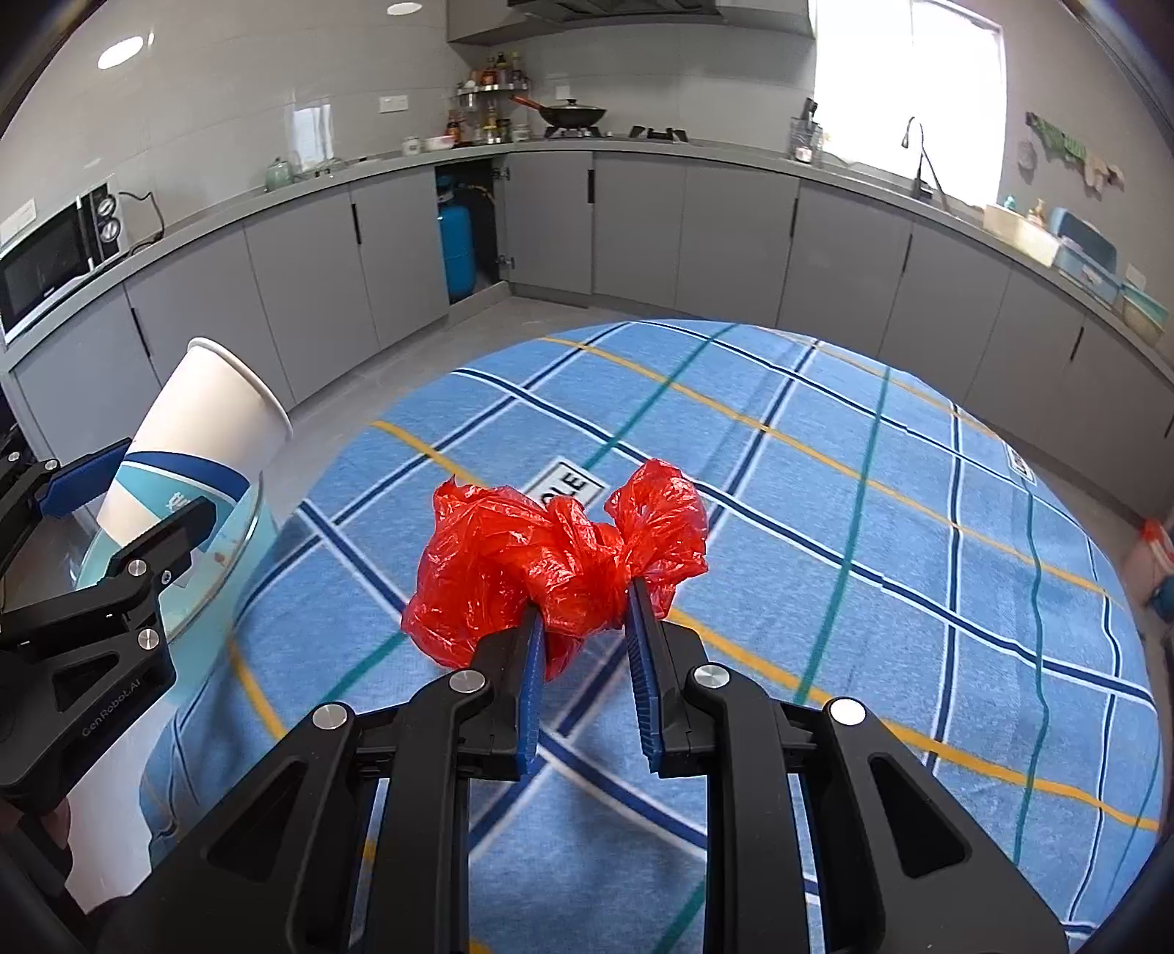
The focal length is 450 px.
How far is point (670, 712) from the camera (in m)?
0.068
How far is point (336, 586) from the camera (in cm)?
18.9
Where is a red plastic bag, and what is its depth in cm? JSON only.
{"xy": [543, 557], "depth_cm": 11.0}
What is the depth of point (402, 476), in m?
0.247
